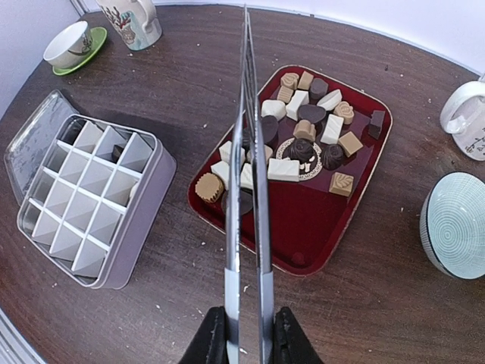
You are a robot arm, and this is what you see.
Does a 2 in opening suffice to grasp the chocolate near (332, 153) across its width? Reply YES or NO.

YES.

